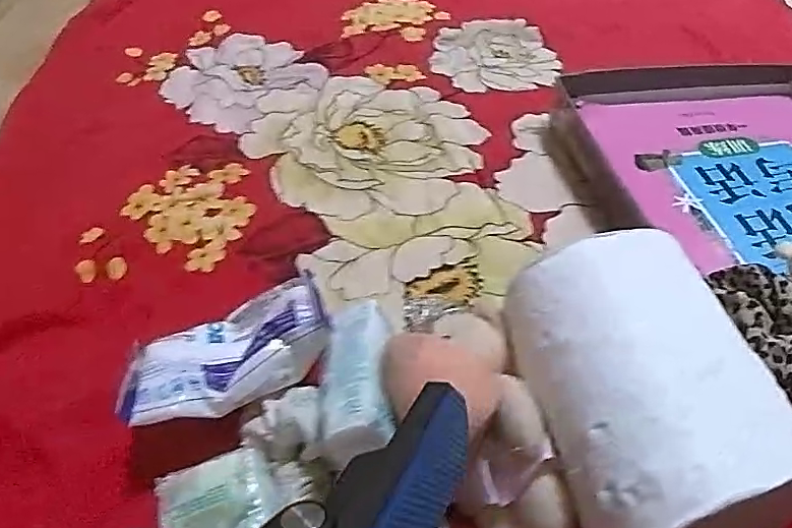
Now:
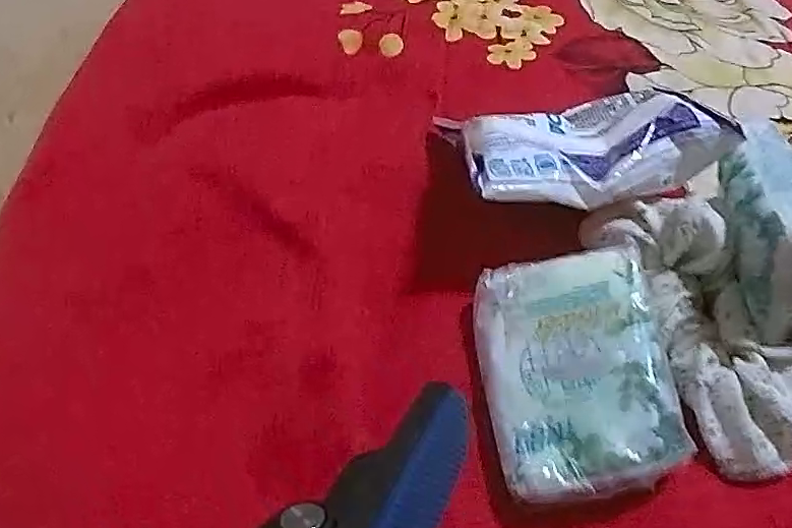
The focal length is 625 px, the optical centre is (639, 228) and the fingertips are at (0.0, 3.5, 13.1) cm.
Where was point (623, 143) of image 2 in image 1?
[244, 350]
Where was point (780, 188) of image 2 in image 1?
[340, 384]
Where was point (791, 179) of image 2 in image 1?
[352, 373]
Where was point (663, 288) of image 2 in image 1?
[286, 478]
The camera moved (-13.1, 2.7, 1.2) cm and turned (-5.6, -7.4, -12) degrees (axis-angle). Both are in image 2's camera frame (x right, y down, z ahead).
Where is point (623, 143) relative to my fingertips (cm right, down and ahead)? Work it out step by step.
In image 1: (244, 350)
Lens distortion: too large to triangulate
Depth by eye ≈ 22.5 cm
Right of the camera = (x - centre x) · depth / focal length = (623 - 639) · 22.5 / 625 = -0.6 cm
Down from the camera = (y - centre y) · depth / focal length = (143 - 228) · 22.5 / 625 = -3.1 cm
Offset = (right, down, depth) - fingertips = (-0.6, -3.1, 22.5) - (0.0, 3.5, 13.1) = (-0.6, -6.6, 9.4) cm
Between the fingers? no
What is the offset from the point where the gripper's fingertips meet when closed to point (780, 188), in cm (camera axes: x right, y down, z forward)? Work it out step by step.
In image 1: (340, 384)
Lens distortion: too large to triangulate
Depth by eye ≈ 20.1 cm
Right of the camera = (x - centre x) · depth / focal length = (780 - 639) · 20.1 / 625 = 4.5 cm
Down from the camera = (y - centre y) · depth / focal length = (188 - 228) · 20.1 / 625 = -1.3 cm
Offset = (right, down, depth) - fingertips = (4.5, -1.3, 20.1) - (0.0, 3.5, 13.1) = (4.5, -4.8, 7.0) cm
Between the fingers? no
